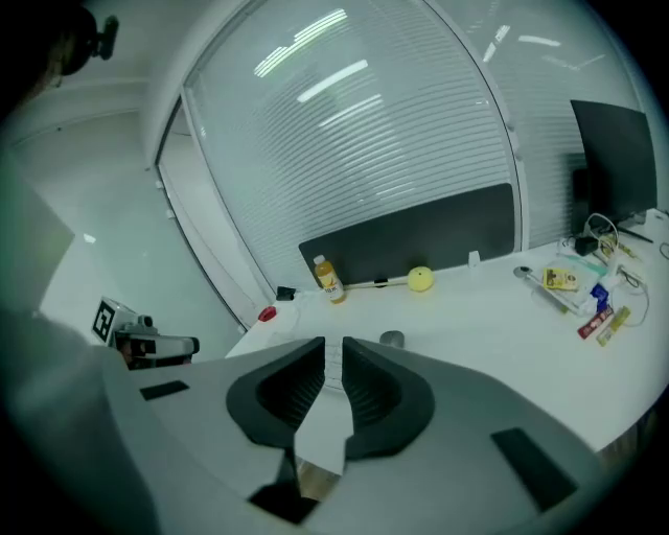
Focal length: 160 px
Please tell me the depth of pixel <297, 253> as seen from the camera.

71.4 centimetres

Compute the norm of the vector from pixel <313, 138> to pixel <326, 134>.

5.3 centimetres

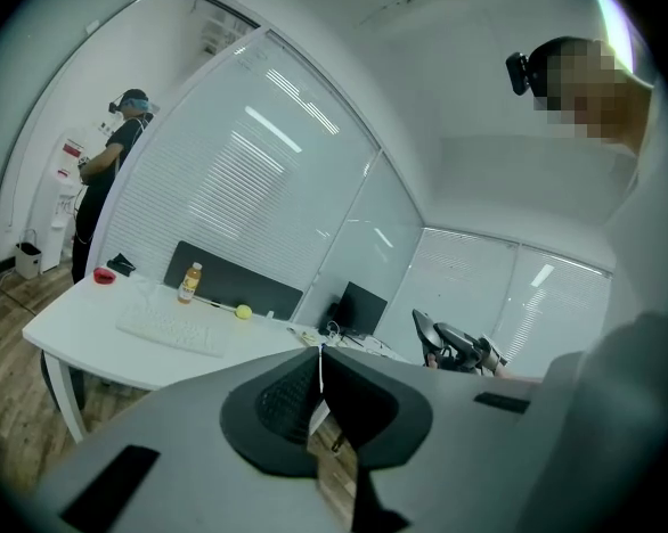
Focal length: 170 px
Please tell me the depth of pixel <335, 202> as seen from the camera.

117.9 centimetres

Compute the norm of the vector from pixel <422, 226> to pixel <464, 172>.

111.7 centimetres

